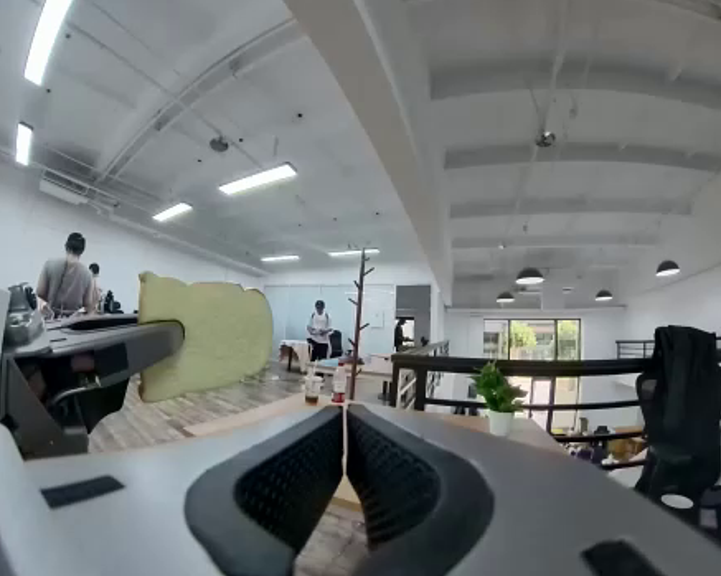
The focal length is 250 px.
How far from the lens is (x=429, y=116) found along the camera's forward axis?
8.682 feet

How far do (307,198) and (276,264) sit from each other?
2.893 meters

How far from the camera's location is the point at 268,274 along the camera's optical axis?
694.8cm

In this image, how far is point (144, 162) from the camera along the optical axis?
3.268 meters

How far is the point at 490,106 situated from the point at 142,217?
6768 millimetres

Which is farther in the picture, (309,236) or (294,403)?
(309,236)

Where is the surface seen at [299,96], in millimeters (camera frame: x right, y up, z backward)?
(-685, 2244, -2431)

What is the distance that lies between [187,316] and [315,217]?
230.30 inches

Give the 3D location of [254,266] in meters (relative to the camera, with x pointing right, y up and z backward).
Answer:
(-3.000, 0.611, -6.709)

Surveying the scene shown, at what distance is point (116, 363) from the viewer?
111 millimetres

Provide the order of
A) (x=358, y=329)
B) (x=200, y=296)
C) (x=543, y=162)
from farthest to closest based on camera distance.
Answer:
(x=543, y=162) > (x=358, y=329) > (x=200, y=296)

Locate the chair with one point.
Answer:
(682, 393)

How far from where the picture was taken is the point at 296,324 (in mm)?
6690

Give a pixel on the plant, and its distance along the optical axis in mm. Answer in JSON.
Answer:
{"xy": [494, 396], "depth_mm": 869}

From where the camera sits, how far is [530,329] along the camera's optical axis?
22.324ft

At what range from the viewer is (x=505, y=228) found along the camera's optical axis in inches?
206.93

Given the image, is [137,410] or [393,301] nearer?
[137,410]

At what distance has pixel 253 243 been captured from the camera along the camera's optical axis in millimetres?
6730

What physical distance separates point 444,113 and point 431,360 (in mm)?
2964
